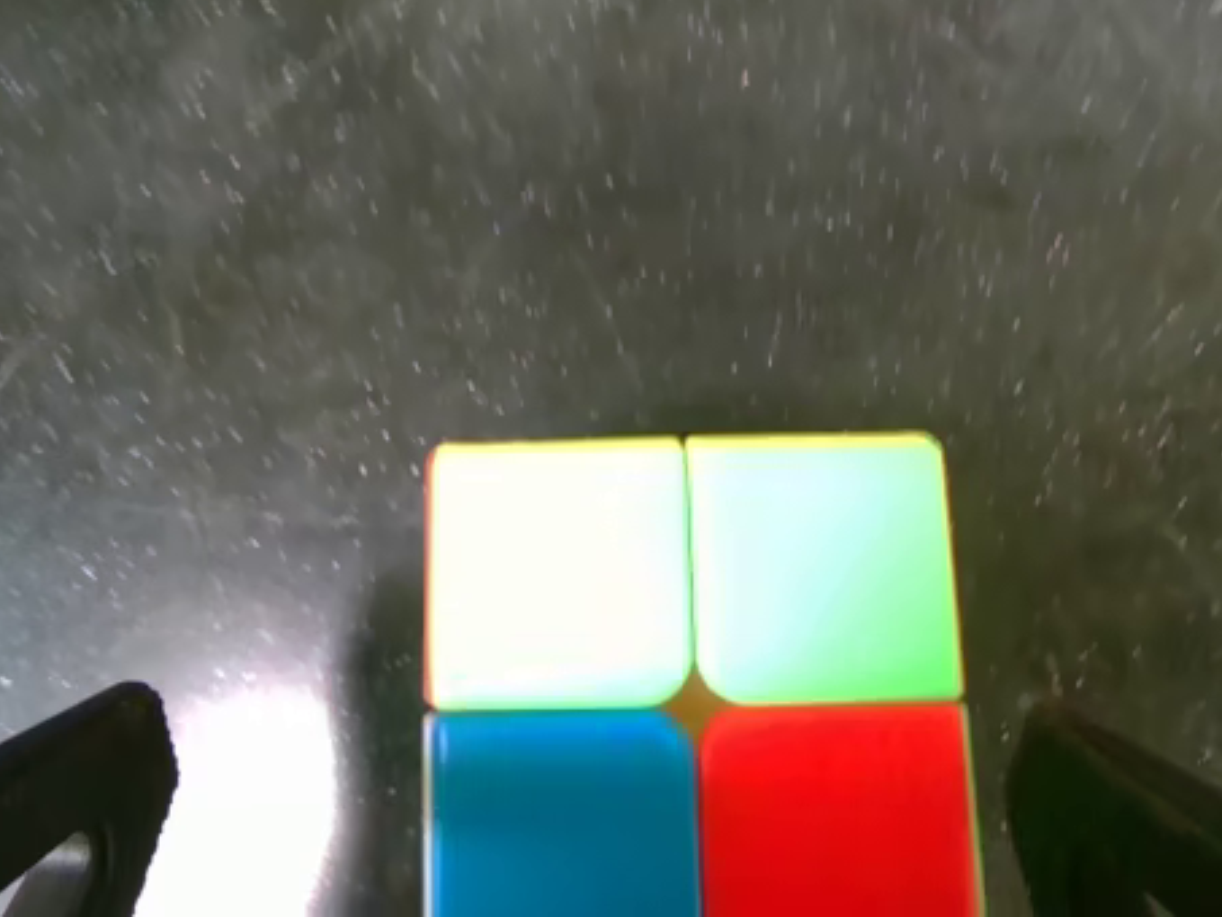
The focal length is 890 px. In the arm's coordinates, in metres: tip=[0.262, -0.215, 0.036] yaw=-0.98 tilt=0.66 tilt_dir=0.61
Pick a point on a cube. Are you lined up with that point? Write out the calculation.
Cube: at (821, 516)
Going straight down, the gripper lands at: (594, 711)
Offset right in the picture ≈ 0.021 m
Offset up in the picture ≈ 0.021 m
Picture right, in the arm's axes = (cos(yaw), sin(yaw)) = (cos(-0.98), sin(-0.98)) = (0.557, -0.830)
Picture up, in the arm's axes = (-sin(yaw), cos(yaw)) = (0.830, 0.557)
Move = offset right × picture right + offset up × picture up = 0.021 × (0.557, -0.830) + 0.021 × (0.830, 0.557) = (0.029, -0.006) m
New position = tip + move = (0.262, -0.215) + (0.029, -0.006) = (0.291, -0.221) m
Distance to move = √(0.029² + (-0.006)²) = 0.030 m
Lined up (within 0.02 m)? 0.030 ≥ 0.02, so no
